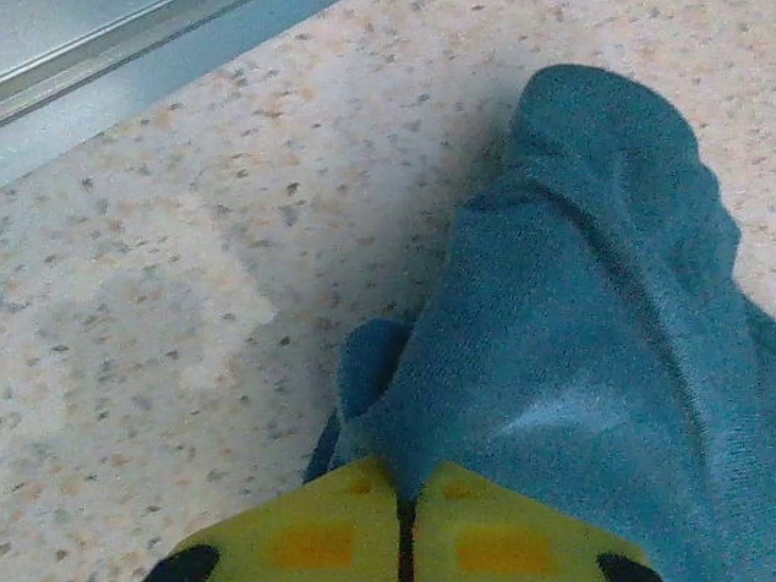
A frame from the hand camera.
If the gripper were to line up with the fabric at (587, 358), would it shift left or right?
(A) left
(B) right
(B)

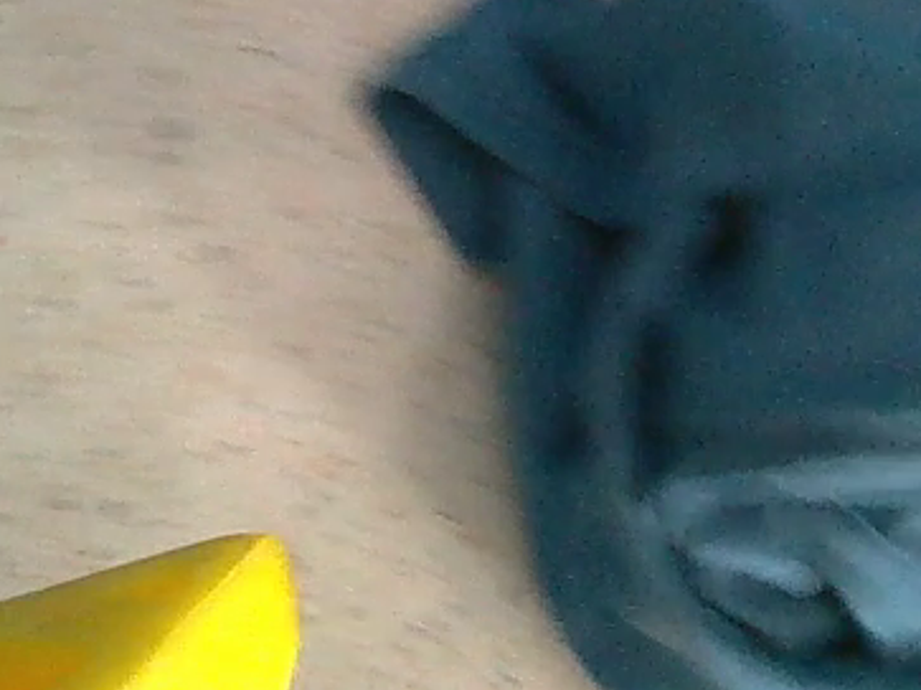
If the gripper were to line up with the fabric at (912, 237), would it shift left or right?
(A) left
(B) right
(B)

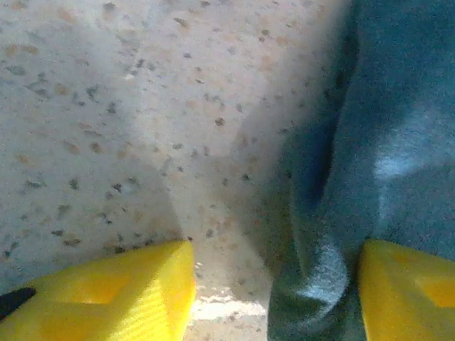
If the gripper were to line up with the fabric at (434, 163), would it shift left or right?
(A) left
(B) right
(B)

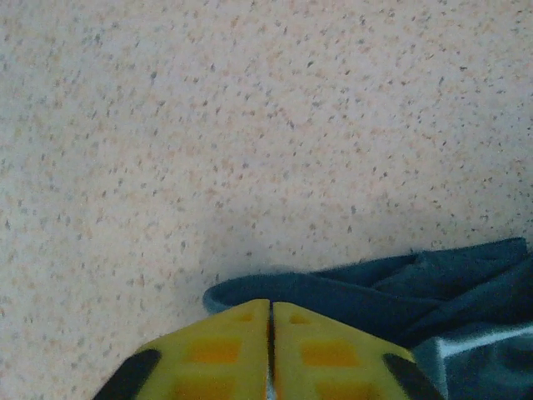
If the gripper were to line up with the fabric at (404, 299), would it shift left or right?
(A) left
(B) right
(B)

